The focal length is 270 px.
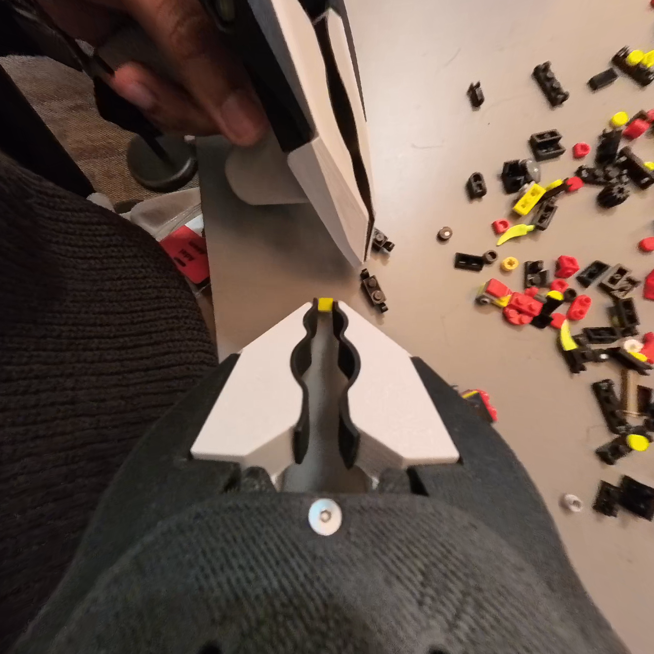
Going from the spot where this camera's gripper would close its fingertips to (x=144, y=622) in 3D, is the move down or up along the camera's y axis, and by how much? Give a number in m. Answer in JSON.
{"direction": "down", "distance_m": 0.056}

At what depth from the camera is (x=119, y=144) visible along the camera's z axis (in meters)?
0.959

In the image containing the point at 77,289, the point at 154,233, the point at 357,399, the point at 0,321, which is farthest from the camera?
the point at 154,233

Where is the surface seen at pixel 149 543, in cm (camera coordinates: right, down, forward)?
(-3.0, 3.7, 4.6)

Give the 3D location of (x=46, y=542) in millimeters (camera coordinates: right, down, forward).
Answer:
(-98, 75, 96)

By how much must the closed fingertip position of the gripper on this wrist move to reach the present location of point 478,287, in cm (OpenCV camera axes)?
(9.0, -0.9, 1.1)

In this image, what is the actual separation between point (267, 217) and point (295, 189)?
0.055m

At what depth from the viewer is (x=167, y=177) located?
894 mm

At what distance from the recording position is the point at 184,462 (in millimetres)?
63

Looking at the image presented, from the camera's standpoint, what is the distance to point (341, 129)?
12.4cm

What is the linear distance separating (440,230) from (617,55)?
16.8 centimetres

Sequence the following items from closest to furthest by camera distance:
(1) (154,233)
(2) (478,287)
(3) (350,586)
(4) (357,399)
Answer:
(3) (350,586) < (4) (357,399) < (2) (478,287) < (1) (154,233)

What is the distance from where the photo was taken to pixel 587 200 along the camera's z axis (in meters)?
0.170

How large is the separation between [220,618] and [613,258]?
240 mm

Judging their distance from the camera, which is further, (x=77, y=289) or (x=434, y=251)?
(x=434, y=251)

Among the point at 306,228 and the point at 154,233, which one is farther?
the point at 154,233

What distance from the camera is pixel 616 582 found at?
0.467 ft

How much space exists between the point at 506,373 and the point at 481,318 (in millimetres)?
34

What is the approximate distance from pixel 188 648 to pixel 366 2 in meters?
0.310

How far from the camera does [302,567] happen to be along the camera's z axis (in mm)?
44

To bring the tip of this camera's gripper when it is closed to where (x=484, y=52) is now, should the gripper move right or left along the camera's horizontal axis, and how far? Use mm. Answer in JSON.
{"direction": "right", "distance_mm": 105}

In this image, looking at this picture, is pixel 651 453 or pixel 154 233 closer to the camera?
pixel 651 453

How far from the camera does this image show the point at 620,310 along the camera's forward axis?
0.506ft

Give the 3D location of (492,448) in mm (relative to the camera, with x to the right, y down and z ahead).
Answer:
(40, 29, 66)

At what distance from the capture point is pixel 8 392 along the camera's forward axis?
4.04 inches

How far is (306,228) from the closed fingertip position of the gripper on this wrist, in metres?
0.051

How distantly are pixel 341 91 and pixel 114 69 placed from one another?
10.5 cm
